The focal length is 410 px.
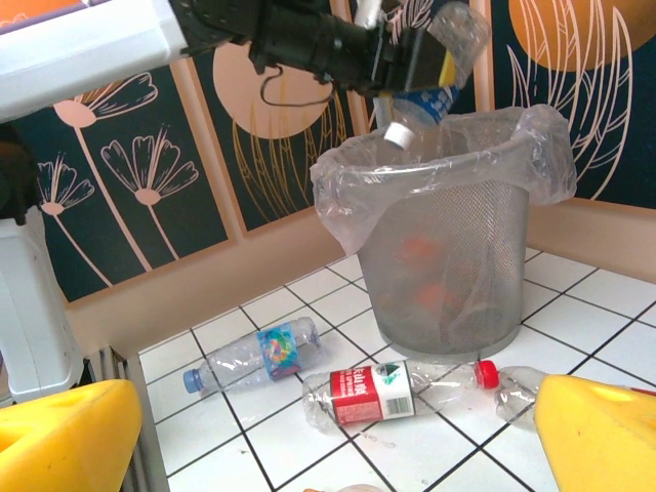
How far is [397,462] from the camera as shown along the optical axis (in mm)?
428

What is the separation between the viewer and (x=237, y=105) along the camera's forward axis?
2.548 feet

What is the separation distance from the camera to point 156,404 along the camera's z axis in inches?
23.28

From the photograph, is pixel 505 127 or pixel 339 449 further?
pixel 505 127

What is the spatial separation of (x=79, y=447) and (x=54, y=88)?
1.158ft

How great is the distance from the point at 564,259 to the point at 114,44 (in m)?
0.72

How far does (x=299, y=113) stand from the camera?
847mm

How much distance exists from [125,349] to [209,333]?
0.19 metres

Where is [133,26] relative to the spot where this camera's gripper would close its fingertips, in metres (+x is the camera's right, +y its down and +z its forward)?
(-0.162, -0.219, 0.238)

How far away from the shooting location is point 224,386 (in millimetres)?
582

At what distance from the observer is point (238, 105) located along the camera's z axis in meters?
0.78

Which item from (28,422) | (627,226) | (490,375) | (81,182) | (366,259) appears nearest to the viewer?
(28,422)

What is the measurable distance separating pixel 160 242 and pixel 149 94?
264 mm

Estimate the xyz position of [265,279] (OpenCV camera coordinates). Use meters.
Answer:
(-0.137, 0.064, 0.899)

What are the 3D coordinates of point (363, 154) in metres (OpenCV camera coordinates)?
(0.052, -0.140, 0.592)

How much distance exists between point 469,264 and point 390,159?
0.22 metres

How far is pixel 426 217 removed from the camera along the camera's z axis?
0.43 meters

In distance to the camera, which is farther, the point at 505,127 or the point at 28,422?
the point at 505,127

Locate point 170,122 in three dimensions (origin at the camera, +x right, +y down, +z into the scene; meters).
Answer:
(-0.282, -0.230, 0.724)

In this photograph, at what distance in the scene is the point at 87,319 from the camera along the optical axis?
73.6 cm

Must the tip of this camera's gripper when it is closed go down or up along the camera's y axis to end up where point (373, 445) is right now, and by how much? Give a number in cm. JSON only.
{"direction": "down", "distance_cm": 18.5}

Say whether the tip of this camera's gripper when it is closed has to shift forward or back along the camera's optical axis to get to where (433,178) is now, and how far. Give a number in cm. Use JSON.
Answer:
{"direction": "forward", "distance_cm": 30.0}

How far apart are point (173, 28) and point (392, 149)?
353mm

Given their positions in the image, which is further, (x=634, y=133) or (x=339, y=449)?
(x=634, y=133)

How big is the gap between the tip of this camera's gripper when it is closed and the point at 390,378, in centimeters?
38.5

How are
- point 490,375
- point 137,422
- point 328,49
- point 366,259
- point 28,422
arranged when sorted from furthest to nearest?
1. point 366,259
2. point 490,375
3. point 328,49
4. point 137,422
5. point 28,422

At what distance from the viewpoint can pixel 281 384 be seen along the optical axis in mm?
575
